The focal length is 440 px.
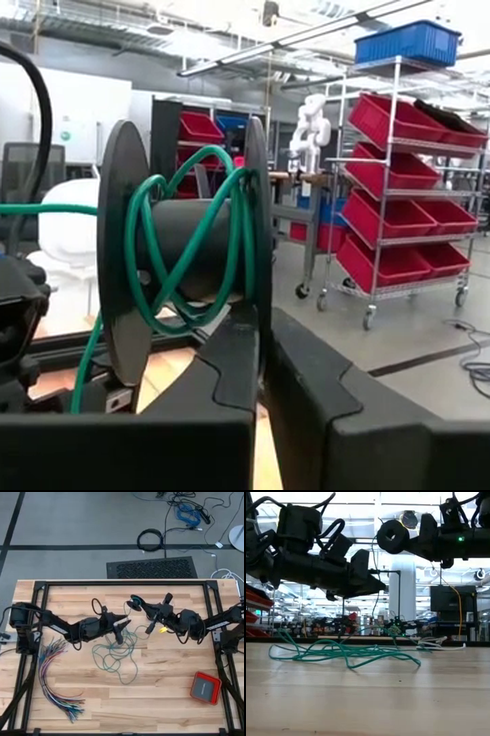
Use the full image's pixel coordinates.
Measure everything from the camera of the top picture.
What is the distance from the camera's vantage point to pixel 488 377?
2387 millimetres

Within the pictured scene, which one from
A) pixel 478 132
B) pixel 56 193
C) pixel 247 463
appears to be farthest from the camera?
pixel 478 132

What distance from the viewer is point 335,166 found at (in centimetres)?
329.5

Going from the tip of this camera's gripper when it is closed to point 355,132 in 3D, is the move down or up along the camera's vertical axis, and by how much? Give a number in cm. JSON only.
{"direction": "up", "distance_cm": 86.1}

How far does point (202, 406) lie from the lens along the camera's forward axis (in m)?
0.059

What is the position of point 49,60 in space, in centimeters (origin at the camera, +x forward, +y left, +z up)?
(488.8, 224.1, 211.3)

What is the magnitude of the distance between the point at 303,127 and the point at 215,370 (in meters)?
3.523

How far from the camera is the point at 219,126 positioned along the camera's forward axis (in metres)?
4.859

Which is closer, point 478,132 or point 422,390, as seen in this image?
point 422,390

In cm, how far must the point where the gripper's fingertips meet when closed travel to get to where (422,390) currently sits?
238.1

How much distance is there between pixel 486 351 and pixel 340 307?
1.010 m

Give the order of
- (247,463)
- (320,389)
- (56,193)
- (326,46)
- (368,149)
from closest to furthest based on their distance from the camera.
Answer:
(247,463), (320,389), (56,193), (368,149), (326,46)

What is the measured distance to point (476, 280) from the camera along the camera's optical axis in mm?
4324

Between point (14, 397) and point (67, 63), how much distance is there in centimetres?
557.8

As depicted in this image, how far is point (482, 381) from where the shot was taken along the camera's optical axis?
2.352 metres

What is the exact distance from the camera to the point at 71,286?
1814 mm

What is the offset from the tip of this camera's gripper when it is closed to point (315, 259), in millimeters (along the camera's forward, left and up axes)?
(3497, -556, -97)

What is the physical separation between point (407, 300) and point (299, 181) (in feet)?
4.402

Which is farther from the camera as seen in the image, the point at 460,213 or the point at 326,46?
the point at 326,46

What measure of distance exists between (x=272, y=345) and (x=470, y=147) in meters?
3.695

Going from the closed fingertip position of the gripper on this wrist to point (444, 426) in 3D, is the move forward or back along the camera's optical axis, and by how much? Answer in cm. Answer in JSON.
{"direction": "back", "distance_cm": 7.2}

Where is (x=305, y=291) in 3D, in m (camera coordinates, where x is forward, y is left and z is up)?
(3.574, -0.479, -0.378)

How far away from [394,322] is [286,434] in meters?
3.324

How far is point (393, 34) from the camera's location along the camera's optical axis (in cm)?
285.3

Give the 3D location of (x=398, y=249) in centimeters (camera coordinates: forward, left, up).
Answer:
(326.5, -110.6, -3.5)

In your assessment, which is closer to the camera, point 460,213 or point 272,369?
point 272,369

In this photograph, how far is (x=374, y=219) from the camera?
300.4cm
